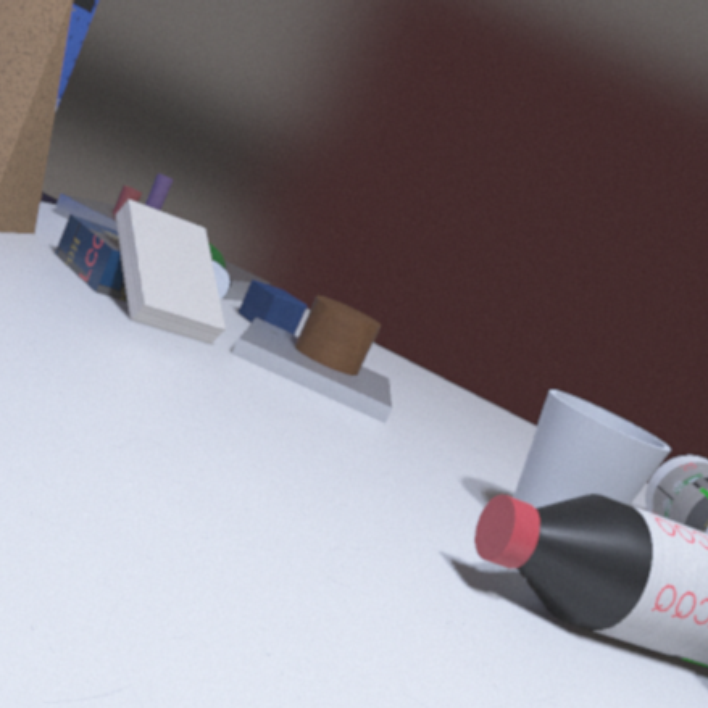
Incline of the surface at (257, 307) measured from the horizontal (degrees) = 90
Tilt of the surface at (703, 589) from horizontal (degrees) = 66
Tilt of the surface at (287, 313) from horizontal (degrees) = 90
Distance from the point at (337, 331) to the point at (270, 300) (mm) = 116
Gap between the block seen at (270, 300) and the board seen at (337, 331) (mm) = 24
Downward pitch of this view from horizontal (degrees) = 8
